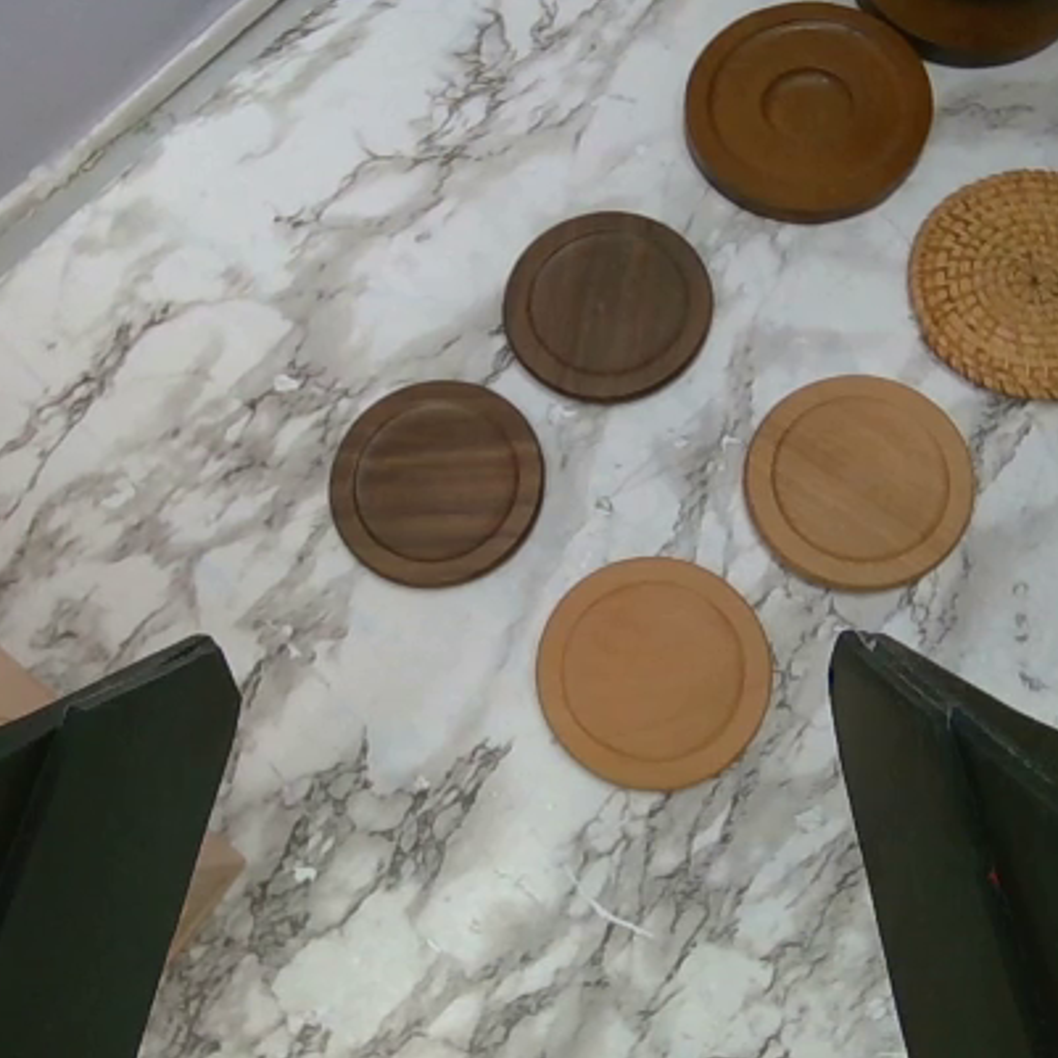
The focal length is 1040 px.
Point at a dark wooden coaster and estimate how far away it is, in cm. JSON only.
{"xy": [608, 291], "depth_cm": 44.5}
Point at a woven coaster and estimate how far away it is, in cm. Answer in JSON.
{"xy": [1040, 283], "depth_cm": 42.9}
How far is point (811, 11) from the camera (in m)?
0.470
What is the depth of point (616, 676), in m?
0.400
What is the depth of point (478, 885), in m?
0.388
